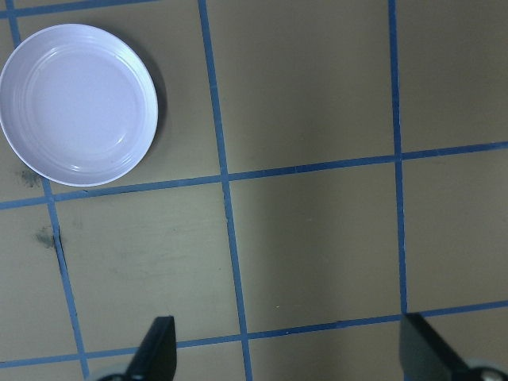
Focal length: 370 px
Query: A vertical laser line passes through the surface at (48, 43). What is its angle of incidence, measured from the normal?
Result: 41°
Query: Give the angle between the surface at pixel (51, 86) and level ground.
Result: 3°
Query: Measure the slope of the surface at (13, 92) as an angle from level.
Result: 39°
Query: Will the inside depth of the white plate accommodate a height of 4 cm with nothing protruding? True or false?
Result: false
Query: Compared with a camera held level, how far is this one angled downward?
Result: 80°
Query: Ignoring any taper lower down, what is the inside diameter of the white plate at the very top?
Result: 19 cm
